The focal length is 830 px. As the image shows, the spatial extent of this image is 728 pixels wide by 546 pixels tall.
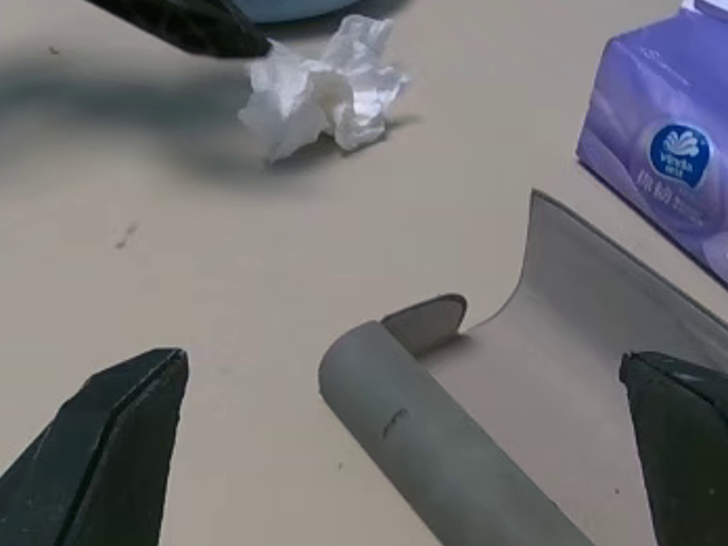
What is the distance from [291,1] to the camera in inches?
16.76

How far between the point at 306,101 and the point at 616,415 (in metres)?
0.169

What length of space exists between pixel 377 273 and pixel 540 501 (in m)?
0.119

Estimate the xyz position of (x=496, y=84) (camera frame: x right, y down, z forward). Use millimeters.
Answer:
(66, -93, 411)

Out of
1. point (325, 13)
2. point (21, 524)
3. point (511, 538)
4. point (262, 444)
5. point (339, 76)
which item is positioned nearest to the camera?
point (21, 524)

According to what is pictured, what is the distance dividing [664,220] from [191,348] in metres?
0.186

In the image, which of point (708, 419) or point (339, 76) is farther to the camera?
point (339, 76)

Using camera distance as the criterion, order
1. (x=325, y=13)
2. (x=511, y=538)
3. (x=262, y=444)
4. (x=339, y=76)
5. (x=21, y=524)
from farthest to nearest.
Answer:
(x=325, y=13) → (x=339, y=76) → (x=262, y=444) → (x=511, y=538) → (x=21, y=524)

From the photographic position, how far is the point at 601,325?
251 millimetres

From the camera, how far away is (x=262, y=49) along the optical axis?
0.303 m

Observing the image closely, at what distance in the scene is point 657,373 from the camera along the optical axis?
11.2cm

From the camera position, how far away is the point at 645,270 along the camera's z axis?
0.766ft

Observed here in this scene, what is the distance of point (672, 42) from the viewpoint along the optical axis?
32.4 cm

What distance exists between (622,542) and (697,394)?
0.130 metres

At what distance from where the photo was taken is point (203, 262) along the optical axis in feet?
0.965

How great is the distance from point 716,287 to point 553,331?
7.7cm

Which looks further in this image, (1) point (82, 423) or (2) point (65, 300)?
(2) point (65, 300)

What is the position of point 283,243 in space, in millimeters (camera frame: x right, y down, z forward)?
(-29, -11, 306)

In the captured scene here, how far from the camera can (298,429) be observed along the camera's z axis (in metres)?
0.240

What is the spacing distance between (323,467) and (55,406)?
8.3cm

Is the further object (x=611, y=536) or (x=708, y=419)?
(x=611, y=536)

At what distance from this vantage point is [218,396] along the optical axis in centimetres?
24.7

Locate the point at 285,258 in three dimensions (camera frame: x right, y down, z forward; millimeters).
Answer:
(-28, -5, 300)
